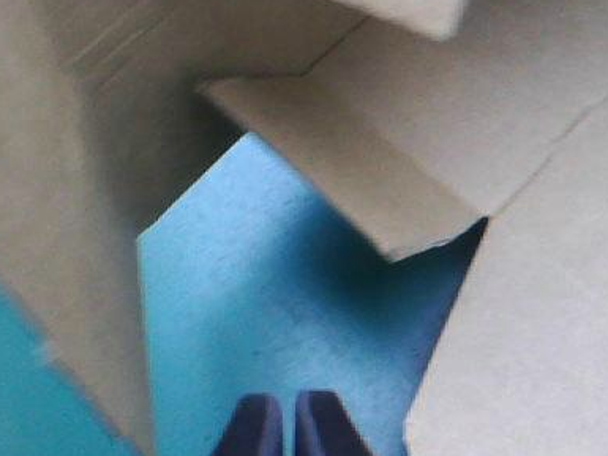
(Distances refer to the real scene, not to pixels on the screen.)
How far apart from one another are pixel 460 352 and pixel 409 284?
0.121ft

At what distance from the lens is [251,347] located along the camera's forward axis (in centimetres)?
34.6

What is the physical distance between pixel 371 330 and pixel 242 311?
0.059 m

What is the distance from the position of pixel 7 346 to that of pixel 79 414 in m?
0.050

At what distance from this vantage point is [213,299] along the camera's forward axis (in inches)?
14.06

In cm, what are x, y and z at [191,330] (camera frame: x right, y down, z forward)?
(-5.1, 4.7, 35.2)

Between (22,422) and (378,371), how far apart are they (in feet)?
0.524

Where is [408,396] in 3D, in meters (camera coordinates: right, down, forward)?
(0.044, 0.072, 0.330)

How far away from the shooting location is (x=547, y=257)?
1.132ft

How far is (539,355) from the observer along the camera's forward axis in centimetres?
33.0

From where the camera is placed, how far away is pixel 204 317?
0.354 meters

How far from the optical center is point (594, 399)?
12.62 inches

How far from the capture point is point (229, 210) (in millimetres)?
374

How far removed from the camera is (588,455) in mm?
313

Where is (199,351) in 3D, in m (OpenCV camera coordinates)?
(-0.047, 0.055, 0.348)

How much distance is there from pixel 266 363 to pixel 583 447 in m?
0.134

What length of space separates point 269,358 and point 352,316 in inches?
1.64

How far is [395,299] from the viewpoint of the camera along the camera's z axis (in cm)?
34.7
